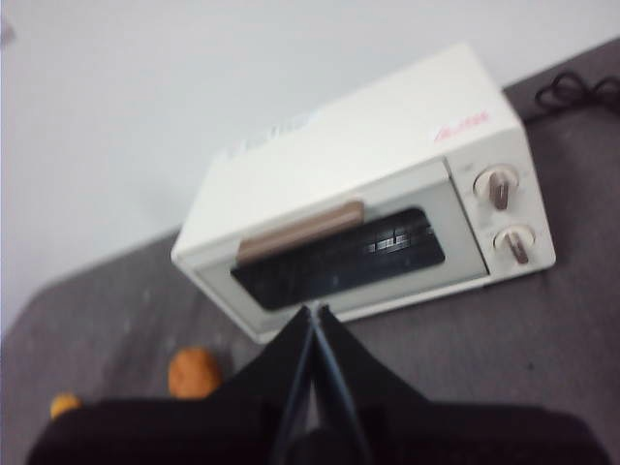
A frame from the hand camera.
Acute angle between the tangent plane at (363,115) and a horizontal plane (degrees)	1
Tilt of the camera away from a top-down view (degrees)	55
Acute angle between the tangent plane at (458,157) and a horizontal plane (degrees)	89
